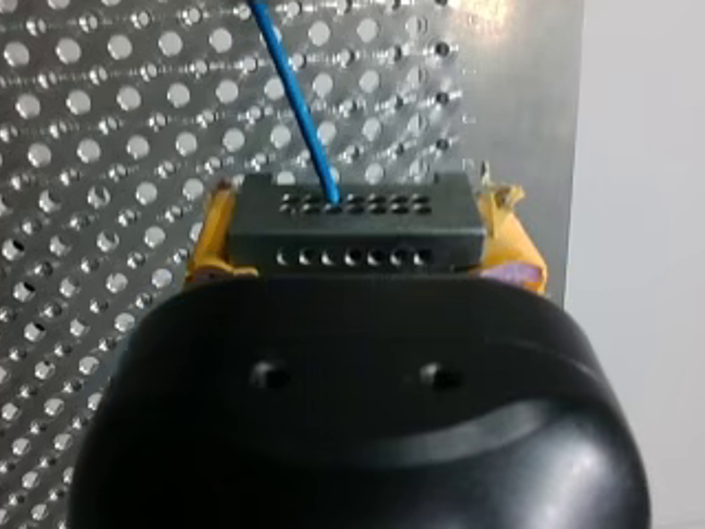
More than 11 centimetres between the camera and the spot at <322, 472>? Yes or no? No.
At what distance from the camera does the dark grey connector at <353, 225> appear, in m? About 0.110 metres.
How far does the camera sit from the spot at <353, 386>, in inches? About 2.6 inches.
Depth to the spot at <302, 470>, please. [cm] About 6.0 centimetres.
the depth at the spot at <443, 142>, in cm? About 29.7 centimetres.
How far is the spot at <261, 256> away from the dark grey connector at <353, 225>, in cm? About 1.6 centimetres.
